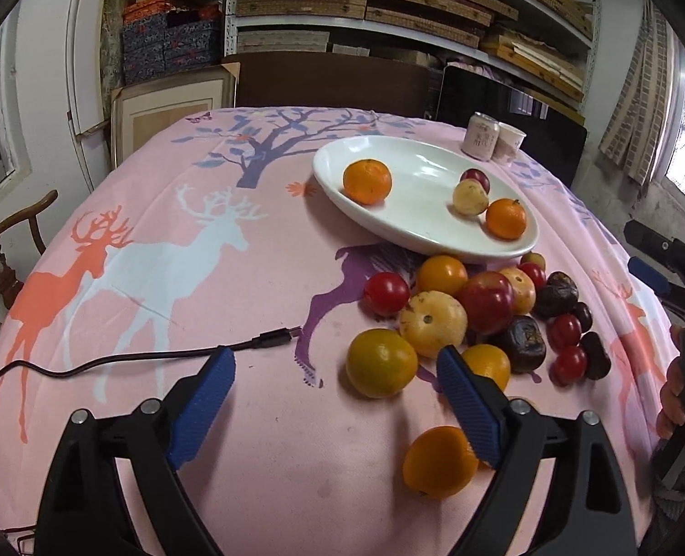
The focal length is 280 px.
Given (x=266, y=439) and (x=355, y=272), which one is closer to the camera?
(x=266, y=439)

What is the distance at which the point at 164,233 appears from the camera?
0.684ft

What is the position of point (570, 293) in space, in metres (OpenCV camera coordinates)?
(0.194, 0.013, 0.179)

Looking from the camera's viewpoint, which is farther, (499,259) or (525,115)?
(525,115)

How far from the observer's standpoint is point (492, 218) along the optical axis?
251mm

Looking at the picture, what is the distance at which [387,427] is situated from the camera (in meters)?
0.14

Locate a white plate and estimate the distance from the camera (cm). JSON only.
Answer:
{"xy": [423, 194], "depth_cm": 30.2}

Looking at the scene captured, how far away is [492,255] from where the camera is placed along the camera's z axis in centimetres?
19.0

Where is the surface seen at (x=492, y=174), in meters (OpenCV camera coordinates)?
(0.210, -0.144, 0.331)

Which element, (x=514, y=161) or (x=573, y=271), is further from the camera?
(x=514, y=161)

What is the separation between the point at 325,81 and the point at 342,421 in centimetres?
122.6

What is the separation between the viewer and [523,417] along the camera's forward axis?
0.06 meters

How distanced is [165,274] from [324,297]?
122 mm

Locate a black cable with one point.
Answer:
(157, 355)

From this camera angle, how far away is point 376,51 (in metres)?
0.97

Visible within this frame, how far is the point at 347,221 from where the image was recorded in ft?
0.85

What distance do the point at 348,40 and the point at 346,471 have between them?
1.42m

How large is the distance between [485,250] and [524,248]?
0.142 feet

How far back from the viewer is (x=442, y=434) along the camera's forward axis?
0.11 meters

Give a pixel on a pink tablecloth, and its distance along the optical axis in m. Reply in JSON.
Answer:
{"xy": [165, 267], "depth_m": 0.185}
